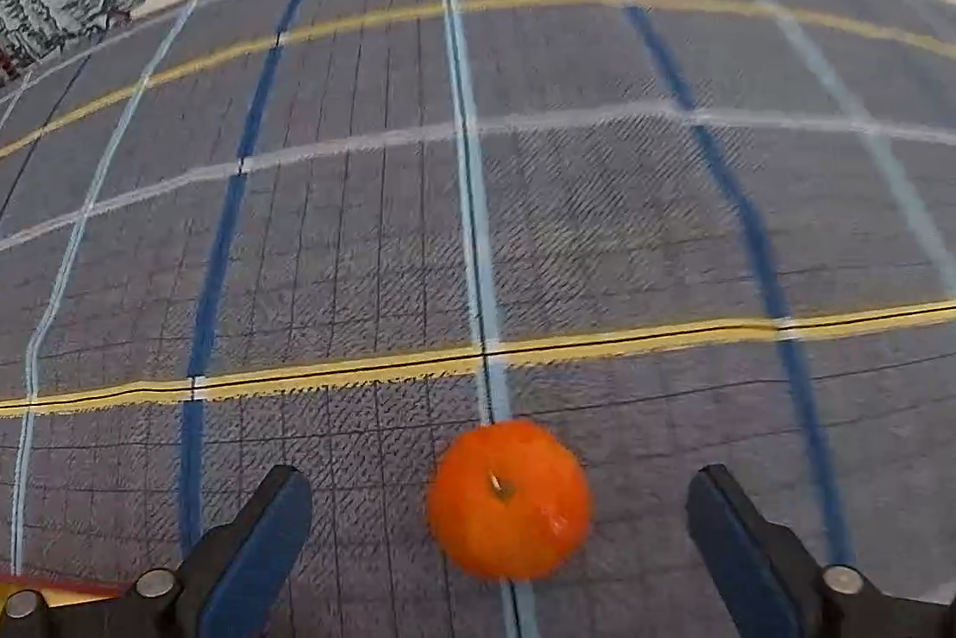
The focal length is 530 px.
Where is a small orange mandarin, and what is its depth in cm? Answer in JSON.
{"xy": [507, 502], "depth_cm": 11.8}
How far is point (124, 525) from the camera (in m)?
0.14
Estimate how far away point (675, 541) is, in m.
0.14
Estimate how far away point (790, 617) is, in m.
0.06
